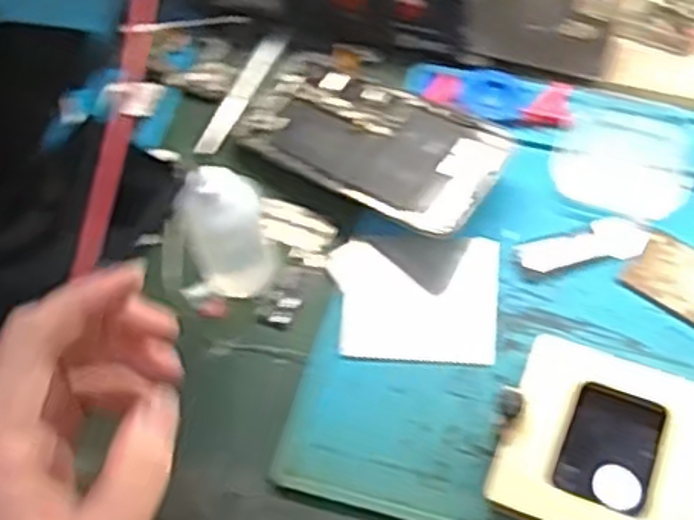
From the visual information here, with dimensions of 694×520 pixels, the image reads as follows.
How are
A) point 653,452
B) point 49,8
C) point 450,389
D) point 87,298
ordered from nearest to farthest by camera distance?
1. point 87,298
2. point 653,452
3. point 450,389
4. point 49,8

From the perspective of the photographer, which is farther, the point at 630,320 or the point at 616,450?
the point at 630,320

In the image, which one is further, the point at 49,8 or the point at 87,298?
the point at 49,8

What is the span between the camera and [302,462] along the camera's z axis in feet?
1.29

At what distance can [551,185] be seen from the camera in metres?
0.44

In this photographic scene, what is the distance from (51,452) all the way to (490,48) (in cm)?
31.1

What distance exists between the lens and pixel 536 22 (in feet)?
1.54

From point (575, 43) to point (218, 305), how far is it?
9.39 inches

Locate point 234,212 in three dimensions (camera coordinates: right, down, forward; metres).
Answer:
(-0.051, -0.021, 0.404)

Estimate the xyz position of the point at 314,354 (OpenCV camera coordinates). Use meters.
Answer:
(-0.015, 0.044, 0.418)

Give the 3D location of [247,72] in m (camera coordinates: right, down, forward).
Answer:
(-0.056, -0.107, 0.507)

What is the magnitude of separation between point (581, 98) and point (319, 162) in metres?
0.15

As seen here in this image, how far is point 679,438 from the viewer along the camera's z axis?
1.192 feet

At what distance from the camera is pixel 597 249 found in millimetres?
430

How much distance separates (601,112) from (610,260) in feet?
0.29

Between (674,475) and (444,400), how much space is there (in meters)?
0.10

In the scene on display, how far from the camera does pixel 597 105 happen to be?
0.47 m

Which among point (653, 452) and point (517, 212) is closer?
point (653, 452)

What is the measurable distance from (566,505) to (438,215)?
0.15 metres

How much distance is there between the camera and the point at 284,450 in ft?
1.30

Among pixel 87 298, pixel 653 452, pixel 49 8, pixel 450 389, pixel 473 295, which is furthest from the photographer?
pixel 49 8

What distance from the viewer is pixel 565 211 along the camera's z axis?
44.0cm

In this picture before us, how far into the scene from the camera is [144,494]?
1.005ft
